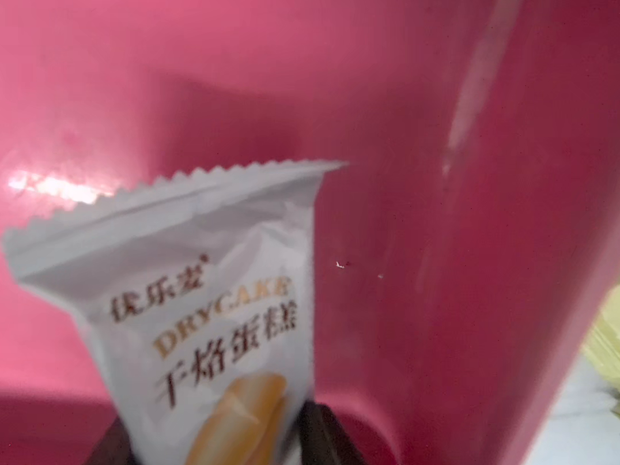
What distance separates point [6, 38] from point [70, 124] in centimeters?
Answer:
2 centimetres
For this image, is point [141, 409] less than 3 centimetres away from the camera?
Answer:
nope
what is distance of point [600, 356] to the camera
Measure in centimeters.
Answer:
19 centimetres
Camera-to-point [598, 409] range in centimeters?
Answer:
21 centimetres
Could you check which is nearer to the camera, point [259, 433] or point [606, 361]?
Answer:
point [259, 433]
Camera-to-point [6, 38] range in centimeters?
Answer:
6 centimetres
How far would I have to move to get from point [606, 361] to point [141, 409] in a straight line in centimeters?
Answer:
19 centimetres
